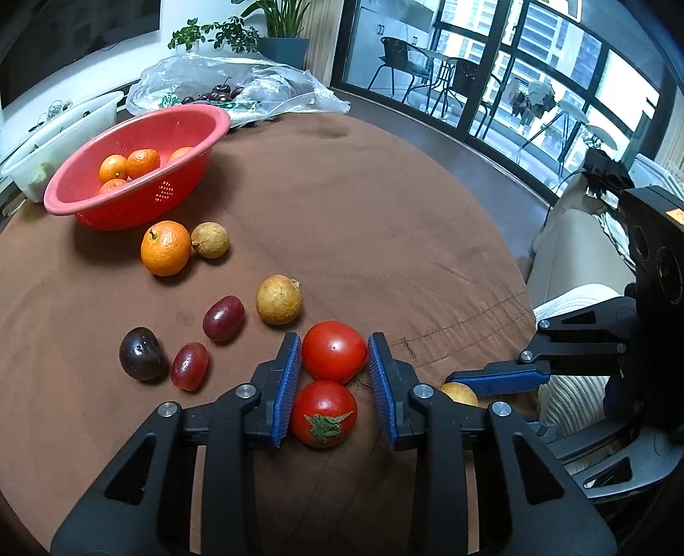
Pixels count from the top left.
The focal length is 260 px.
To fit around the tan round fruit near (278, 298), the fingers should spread 26 mm.
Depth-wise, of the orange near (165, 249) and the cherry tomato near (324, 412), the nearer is the cherry tomato.
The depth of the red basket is 226 mm.
